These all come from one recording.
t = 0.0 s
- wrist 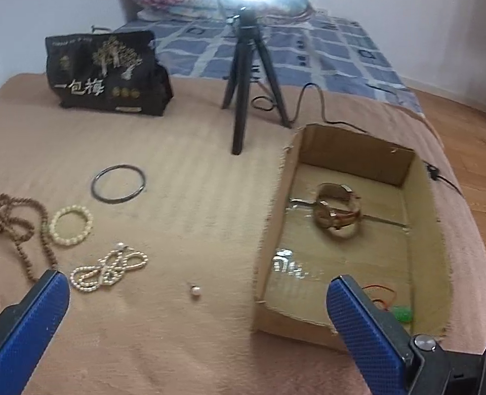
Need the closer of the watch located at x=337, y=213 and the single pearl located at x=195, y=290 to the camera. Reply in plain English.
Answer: The single pearl is nearer.
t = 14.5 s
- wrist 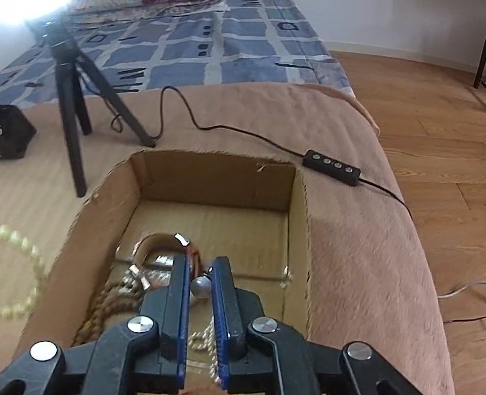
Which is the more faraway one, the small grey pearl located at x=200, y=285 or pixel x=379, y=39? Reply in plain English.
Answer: Pixel x=379, y=39 is the more distant one.
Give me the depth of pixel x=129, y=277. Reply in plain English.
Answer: Somewhere near 25.1 cm.
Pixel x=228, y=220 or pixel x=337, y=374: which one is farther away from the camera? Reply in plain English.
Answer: Looks like pixel x=228, y=220.
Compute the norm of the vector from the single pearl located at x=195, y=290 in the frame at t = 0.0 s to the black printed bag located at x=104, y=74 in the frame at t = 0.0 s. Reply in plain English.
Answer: approx 39.8 cm
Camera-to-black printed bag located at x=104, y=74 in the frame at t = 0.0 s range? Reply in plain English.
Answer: 46.2 cm from the camera.
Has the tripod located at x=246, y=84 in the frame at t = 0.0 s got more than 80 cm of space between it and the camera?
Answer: Nope
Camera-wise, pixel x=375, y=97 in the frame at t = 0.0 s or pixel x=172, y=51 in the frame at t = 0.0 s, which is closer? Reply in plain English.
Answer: Pixel x=375, y=97 in the frame at t = 0.0 s is the nearer one.
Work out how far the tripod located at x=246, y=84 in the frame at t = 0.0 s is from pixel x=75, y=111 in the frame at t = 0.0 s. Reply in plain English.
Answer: Approximately 32.8 cm.
